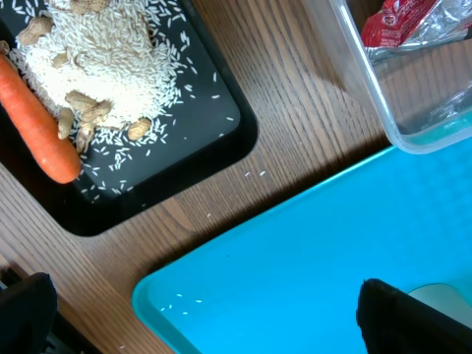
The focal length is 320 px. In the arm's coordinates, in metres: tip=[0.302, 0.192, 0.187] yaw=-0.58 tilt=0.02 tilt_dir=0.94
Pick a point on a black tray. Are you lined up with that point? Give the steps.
Black tray: at (209, 141)
Going straight down, the gripper lands at: (206, 120)
Error right in the picture ≈ 0.003 m
Error up in the picture ≈ -0.019 m
Picture right, in the arm's axes = (cos(yaw), sin(yaw)) = (cos(-0.58), sin(-0.58)) = (0.836, -0.548)
Picture up, in the arm's axes = (-sin(yaw), cos(yaw)) = (0.548, 0.836)
Move = error right × picture right + error up × picture up = 0.003 × (0.836, -0.548) + (-0.019) × (0.548, 0.836) = (-0.008, -0.018) m
Target = tip + move = (0.302, 0.192) + (-0.008, -0.018) = (0.294, 0.174) m
Distance to move = √((-0.008)² + (-0.018)²) = 0.01970 m
Lined up (within 0.02 m)? 0.01970 < 0.02, so yes
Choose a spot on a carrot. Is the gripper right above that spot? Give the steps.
Carrot: at (54, 153)
Going straight down, the gripper lands at: (206, 120)
Error right in the picture ≈ -0.122 m
Error up in the picture ≈ -0.021 m
Picture right, in the arm's axes = (cos(yaw), sin(yaw)) = (cos(-0.58), sin(-0.58)) = (0.836, -0.548)
Picture up, in the arm's axes = (-sin(yaw), cos(yaw)) = (0.548, 0.836)
Move = error right × picture right + error up × picture up = -0.122 × (0.836, -0.548) + (-0.021) × (0.548, 0.836) = (-0.114, 0.049) m
Target = tip + move = (0.302, 0.192) + (-0.114, 0.049) = (0.188, 0.241) m
Distance to move = √((-0.114)² + 0.049²) = 0.124 m
Lined up (within 0.02 m)? 0.124 ≥ 0.02, so no
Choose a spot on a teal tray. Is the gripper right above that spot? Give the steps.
Teal tray: at (408, 221)
Going straight down, the gripper lands at: (206, 120)
Error right in the picture ≈ 0.198 m
Error up in the picture ≈ -0.100 m
Picture right, in the arm's axes = (cos(yaw), sin(yaw)) = (cos(-0.58), sin(-0.58)) = (0.836, -0.548)
Picture up, in the arm's axes = (-sin(yaw), cos(yaw)) = (0.548, 0.836)
Move = error right × picture right + error up × picture up = 0.198 × (0.836, -0.548) + (-0.100) × (0.548, 0.836) = (0.111, -0.192) m
Target = tip + move = (0.302, 0.192) + (0.111, -0.192) = (0.413, 0.000) m
Distance to move = √(0.111² + (-0.192)²) = 0.222 m
Lined up (within 0.02 m)? 0.222 ≥ 0.02, so no
